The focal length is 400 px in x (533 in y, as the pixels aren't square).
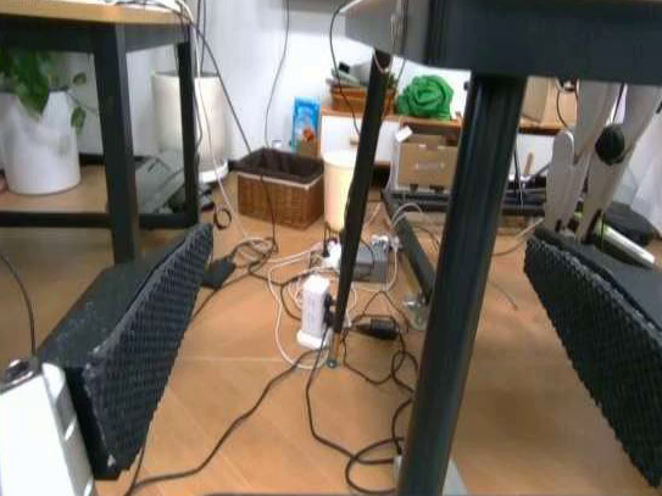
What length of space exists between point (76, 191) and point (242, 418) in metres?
1.77

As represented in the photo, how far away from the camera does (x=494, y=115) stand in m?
0.32

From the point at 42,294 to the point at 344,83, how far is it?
1652mm

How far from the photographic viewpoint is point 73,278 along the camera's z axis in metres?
1.53

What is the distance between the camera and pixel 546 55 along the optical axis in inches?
9.91

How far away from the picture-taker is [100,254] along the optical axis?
168.7 centimetres

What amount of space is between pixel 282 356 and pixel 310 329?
10.9cm

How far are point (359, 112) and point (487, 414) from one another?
154.1 cm

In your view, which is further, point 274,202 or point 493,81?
point 274,202

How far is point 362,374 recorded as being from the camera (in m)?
1.21

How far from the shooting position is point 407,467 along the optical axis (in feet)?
1.34

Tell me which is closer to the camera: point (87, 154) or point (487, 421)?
point (487, 421)

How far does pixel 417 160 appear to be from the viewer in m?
2.19

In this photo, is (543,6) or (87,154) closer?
(543,6)

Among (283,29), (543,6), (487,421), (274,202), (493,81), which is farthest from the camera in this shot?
(283,29)

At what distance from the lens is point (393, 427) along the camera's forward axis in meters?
1.06

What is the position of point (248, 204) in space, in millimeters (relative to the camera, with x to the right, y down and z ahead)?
(-429, -173, 2064)

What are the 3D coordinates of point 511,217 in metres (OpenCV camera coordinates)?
(1.032, -0.131, 2.220)

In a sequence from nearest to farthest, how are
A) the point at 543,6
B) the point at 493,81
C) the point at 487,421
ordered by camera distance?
the point at 543,6
the point at 493,81
the point at 487,421

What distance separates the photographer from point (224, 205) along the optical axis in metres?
2.17

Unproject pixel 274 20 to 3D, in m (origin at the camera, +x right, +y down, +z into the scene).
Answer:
(-0.347, -1.069, 2.438)

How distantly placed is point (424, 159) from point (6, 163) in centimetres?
224.6

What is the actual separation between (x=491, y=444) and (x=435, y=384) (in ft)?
2.59
